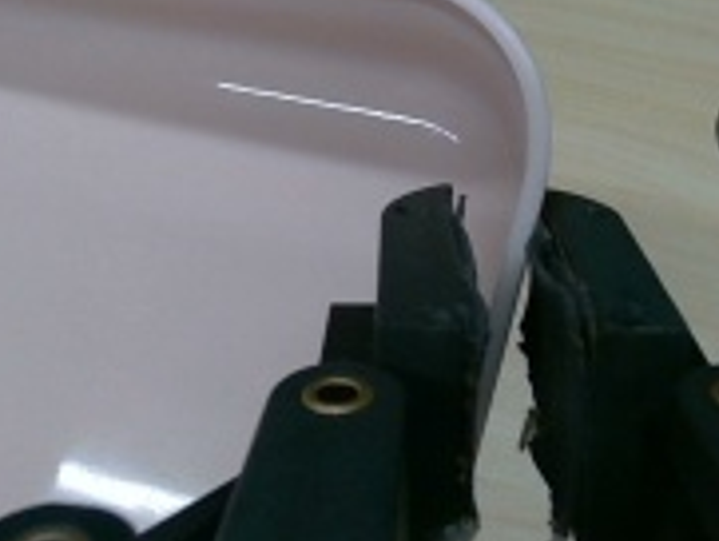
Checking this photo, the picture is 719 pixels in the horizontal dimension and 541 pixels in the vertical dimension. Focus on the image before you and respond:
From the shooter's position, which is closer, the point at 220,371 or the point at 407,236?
the point at 407,236

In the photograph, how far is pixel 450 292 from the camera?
8.3 cm

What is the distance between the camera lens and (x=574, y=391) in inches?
3.11

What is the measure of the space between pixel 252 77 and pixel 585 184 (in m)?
0.147

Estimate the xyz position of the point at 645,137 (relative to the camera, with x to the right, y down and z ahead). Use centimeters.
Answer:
(9.8, -4.6, 28.6)

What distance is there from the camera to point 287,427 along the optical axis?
0.226 feet

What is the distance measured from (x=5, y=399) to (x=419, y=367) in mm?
124

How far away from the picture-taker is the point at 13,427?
17.4 cm

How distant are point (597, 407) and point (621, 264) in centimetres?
1.7

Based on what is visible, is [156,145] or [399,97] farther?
[156,145]

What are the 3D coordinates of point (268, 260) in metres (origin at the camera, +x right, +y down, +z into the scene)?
(-0.017, -0.002, 0.169)

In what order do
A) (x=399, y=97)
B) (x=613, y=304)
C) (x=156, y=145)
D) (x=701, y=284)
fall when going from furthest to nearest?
(x=701, y=284)
(x=156, y=145)
(x=399, y=97)
(x=613, y=304)

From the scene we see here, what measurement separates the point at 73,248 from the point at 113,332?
21 mm

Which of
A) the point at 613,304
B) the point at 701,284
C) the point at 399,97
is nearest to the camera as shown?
the point at 613,304

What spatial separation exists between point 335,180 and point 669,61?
18.6cm

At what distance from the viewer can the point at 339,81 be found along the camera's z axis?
164mm

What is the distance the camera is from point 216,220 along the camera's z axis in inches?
6.87

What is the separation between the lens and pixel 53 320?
179 mm

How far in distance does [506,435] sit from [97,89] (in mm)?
142

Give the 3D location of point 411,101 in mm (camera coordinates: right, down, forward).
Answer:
(10, -32, 159)

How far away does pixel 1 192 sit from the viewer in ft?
0.625

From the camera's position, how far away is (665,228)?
26.8 centimetres
